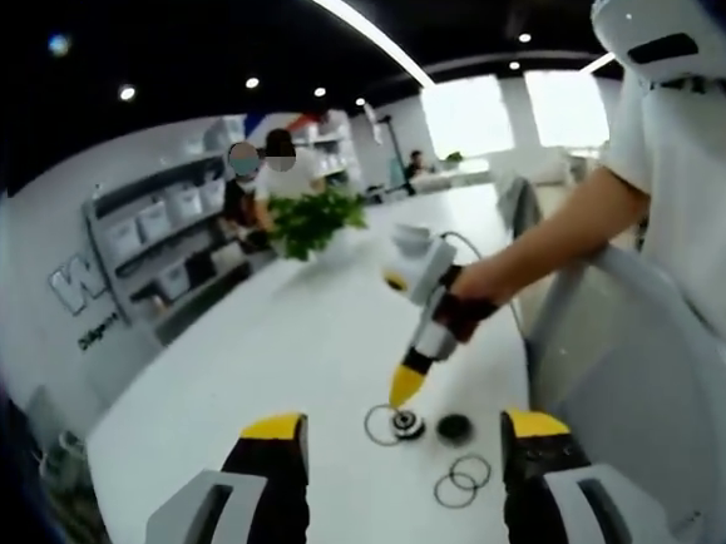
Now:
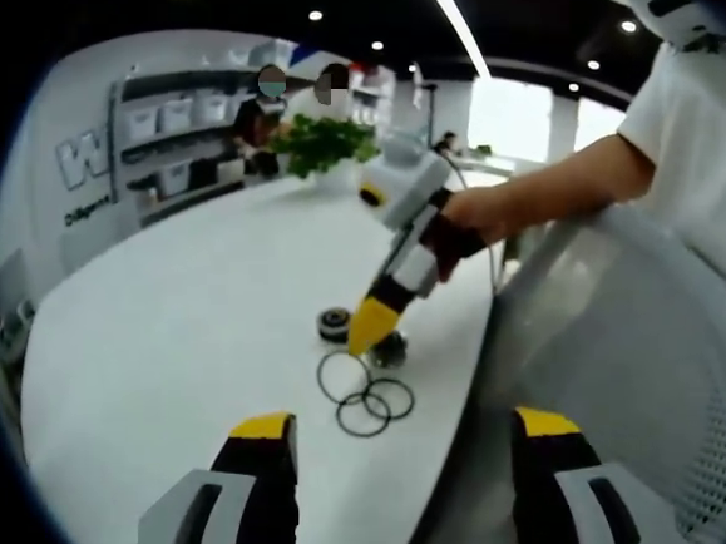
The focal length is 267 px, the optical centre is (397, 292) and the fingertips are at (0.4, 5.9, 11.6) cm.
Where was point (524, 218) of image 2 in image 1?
[527, 278]
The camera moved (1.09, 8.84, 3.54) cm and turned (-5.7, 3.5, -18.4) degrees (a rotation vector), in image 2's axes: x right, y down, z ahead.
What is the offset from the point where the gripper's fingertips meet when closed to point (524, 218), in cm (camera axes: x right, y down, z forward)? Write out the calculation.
In image 1: (527, 278)
Lens distortion: too large to triangulate
Depth by eye ≈ 24.3 cm
Right of the camera ≈ 12.9 cm
Down from the camera ≈ -7.5 cm
From the fingertips = (right, down, depth) - fingertips = (12.9, -7.5, 24.3) - (0.4, 5.9, 11.6) = (12.5, -13.4, 12.7) cm
Between the fingers? no
